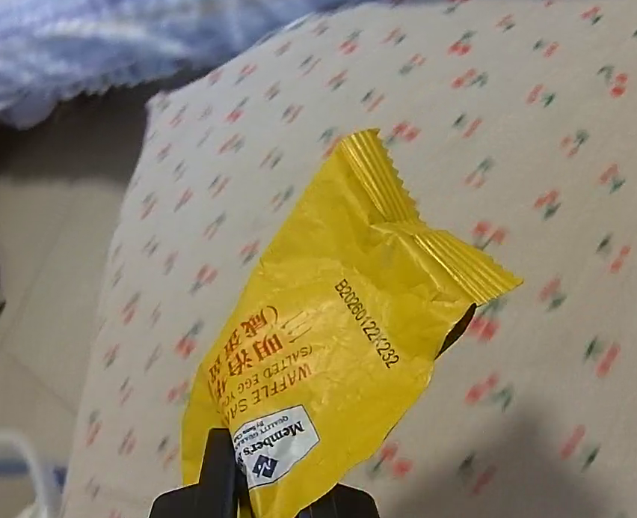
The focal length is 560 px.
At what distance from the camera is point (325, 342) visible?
87 mm

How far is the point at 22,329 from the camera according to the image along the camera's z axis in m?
0.967

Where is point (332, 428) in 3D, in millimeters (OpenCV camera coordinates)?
(2, 25, 80)

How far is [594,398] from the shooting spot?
6.88 inches

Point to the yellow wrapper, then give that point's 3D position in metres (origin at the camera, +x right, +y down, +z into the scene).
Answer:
(337,328), at (0.003, 0.011, 0.088)

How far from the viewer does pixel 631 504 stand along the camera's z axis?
15.1 cm

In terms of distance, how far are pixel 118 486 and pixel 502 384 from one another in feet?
0.665

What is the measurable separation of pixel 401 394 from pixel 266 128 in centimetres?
27.4

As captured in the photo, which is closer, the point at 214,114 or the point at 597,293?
the point at 597,293

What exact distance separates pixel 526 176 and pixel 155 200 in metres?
0.249

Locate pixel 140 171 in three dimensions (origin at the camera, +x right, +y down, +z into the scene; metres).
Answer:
(-0.134, -0.068, 0.406)

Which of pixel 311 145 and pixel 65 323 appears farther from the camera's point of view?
pixel 65 323

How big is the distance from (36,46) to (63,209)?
44.7 centimetres

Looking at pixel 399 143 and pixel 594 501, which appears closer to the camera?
pixel 594 501

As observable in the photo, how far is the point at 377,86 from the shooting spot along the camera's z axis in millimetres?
298

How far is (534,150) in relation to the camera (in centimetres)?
23.2

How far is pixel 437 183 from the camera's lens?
0.822 ft

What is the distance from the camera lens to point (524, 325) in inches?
7.91
